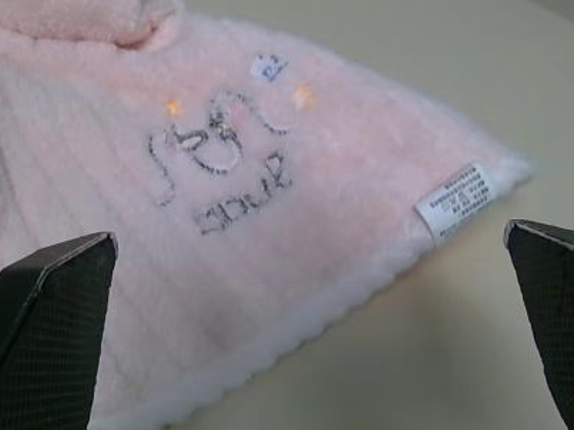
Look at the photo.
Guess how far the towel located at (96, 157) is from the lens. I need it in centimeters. Depth: 18.3 cm.
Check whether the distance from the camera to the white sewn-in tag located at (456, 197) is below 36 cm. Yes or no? Yes.
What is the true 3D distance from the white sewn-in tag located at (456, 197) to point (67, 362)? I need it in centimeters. Approximately 14.7 cm.
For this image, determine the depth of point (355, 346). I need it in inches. Somewhere near 6.3 in.
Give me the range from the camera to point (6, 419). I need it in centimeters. The depth is 6.1 cm.
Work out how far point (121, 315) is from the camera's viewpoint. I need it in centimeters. Maybe 15.0 cm.
